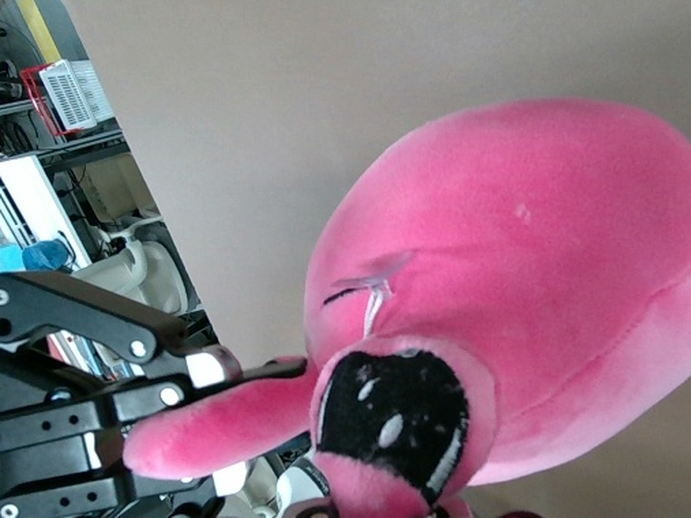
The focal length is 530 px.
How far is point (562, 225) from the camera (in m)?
0.16
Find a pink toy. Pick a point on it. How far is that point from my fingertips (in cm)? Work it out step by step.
Where the fingertips would meet: pixel (382, 473), depth ≈ 16.4 cm
Pink toy: pixel (537, 265), depth ≈ 15.8 cm
Forward = object depth - fingertip depth = 15.8 - 16.4 = -0.6 cm
Right of the fingertips ≈ 4.7 cm
Down from the fingertips ≈ -6.5 cm
Distance = √(forward² + right² + down²) = √((-0.6)² + 4.7² + (-6.5)²) = 8.0 cm
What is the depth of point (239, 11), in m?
0.78
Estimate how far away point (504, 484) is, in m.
0.89
